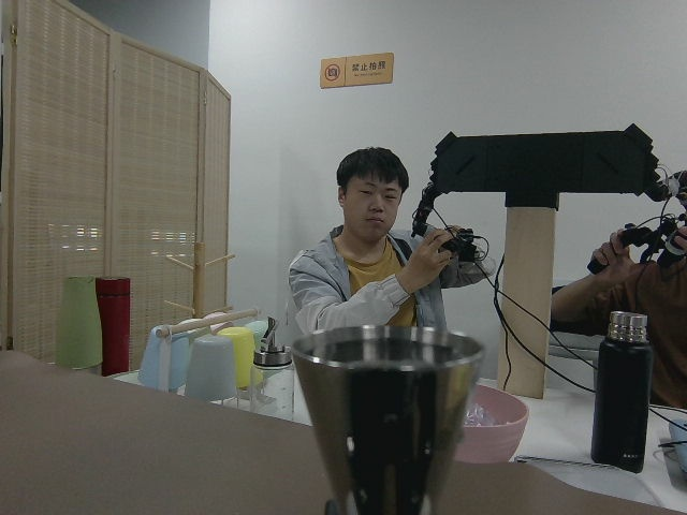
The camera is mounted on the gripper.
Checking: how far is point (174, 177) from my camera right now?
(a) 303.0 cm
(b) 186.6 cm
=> (b)
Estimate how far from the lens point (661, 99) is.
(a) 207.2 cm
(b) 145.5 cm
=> (a)
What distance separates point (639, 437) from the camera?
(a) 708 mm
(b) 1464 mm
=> (a)
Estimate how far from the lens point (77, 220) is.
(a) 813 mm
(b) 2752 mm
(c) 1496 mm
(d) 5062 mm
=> (c)
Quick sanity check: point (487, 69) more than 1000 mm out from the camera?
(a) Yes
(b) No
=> (a)
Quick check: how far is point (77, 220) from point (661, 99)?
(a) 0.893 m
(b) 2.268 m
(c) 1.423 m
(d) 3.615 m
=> (b)
